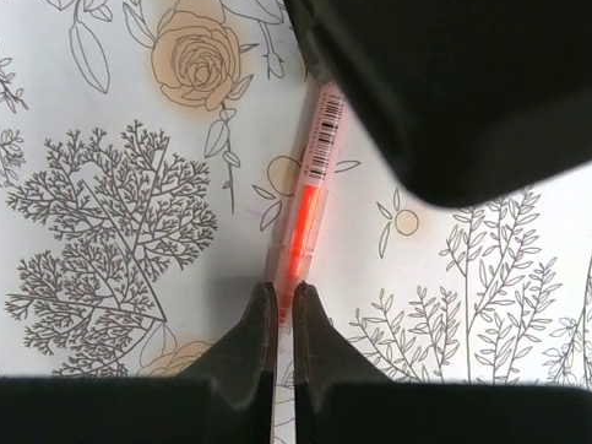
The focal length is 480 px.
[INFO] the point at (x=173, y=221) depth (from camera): 14.8 cm
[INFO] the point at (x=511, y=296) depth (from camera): 16.6 cm
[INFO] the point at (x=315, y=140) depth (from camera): 14.7 cm
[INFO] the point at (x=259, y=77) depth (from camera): 14.5 cm
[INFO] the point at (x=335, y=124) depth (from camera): 14.7 cm
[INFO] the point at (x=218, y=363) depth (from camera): 8.5 cm
